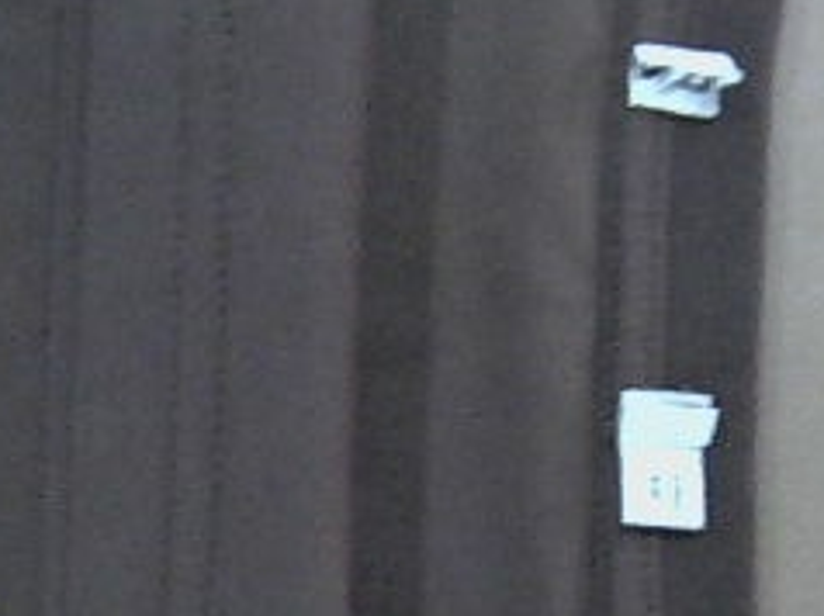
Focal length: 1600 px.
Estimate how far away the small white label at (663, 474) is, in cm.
22.5
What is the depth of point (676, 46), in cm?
22.4
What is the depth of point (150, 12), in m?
0.221
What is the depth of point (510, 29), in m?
0.223
